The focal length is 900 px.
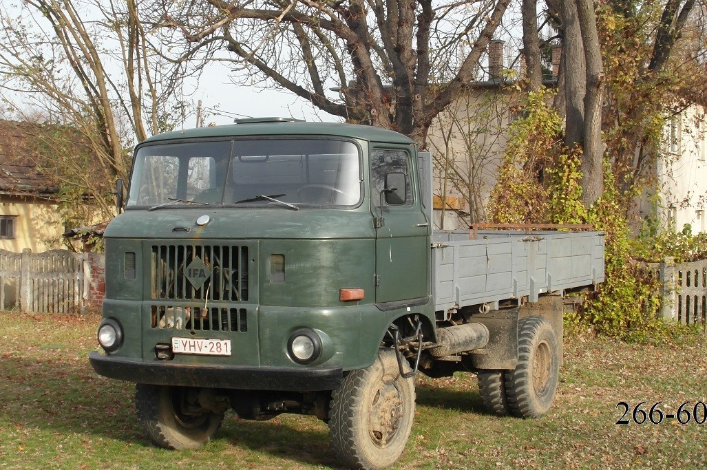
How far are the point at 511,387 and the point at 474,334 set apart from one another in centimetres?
84

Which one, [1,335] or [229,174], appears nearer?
[229,174]

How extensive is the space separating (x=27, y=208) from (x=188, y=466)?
15877 mm

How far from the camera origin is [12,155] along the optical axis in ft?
68.9

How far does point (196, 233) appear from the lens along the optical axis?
21.9 feet

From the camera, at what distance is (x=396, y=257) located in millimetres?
7288

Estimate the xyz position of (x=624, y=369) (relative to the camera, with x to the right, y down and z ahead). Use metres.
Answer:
(3.63, 1.81, 12.15)

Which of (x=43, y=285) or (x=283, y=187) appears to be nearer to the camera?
(x=283, y=187)

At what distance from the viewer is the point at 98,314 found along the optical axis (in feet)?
59.8

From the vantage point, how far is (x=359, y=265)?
267 inches

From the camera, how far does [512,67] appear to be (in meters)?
20.2

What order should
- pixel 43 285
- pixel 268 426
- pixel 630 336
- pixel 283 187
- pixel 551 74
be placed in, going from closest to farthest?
1. pixel 283 187
2. pixel 268 426
3. pixel 630 336
4. pixel 43 285
5. pixel 551 74

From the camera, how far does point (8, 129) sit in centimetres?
2085

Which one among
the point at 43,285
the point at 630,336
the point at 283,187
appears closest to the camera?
the point at 283,187

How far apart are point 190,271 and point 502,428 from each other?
3.80 metres

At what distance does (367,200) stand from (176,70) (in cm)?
957

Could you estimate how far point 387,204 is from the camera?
7.30 metres

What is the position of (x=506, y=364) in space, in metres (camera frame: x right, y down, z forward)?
(1.52, 1.29, 9.01)

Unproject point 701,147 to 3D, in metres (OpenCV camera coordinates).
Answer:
(11.35, -2.85, 29.58)

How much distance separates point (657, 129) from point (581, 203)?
2.81 m

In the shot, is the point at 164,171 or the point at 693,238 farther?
the point at 693,238

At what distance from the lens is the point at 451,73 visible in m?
18.7

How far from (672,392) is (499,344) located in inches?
110
